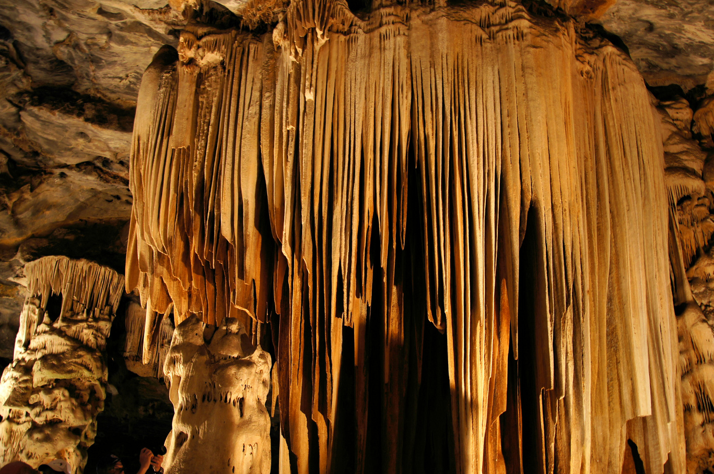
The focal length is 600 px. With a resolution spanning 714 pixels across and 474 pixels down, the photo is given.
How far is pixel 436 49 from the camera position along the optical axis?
127 inches

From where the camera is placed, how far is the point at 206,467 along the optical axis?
252cm

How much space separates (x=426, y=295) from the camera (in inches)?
132

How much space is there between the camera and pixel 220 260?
11.7 feet

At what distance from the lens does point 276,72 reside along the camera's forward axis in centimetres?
346

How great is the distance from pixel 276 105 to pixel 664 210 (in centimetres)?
256

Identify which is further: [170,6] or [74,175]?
[74,175]

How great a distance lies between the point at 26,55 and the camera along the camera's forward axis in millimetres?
4129

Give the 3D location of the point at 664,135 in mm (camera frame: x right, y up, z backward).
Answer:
(2247, 738, -4403)

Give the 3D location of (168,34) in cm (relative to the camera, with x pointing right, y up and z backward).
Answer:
(-124, 134, -393)

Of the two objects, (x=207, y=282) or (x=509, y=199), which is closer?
(x=509, y=199)

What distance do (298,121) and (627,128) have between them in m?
2.04

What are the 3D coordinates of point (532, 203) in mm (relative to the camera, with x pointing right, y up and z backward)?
(914, 175, -3128)

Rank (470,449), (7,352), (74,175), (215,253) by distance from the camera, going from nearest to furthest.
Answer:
(470,449) < (215,253) < (74,175) < (7,352)

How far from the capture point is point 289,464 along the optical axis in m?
3.68

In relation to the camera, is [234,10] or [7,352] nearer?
[234,10]

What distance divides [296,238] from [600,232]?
1.75m

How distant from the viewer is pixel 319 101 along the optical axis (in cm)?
328

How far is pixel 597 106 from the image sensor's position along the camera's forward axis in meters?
3.68

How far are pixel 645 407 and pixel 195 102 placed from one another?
3.15 metres

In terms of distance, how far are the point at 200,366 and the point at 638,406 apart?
7.89 feet

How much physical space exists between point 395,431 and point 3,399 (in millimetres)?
4269

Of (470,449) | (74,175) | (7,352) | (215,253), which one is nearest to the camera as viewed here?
(470,449)
